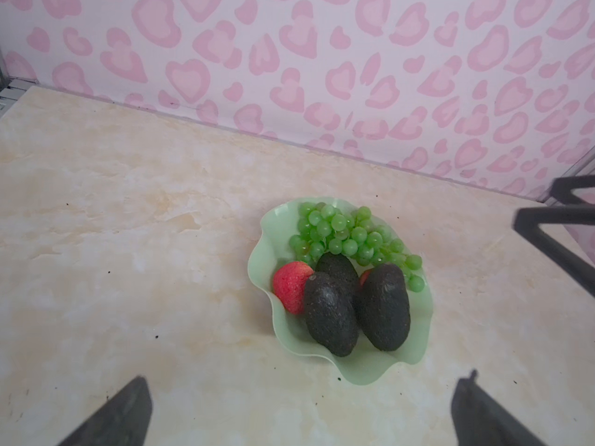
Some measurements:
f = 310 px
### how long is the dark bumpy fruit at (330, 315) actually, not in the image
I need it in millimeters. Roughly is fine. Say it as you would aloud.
eighty-four millimetres

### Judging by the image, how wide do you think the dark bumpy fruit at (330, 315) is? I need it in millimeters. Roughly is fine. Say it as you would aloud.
forty-nine millimetres

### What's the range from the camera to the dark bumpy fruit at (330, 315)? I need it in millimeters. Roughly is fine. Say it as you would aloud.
three hundred eight millimetres

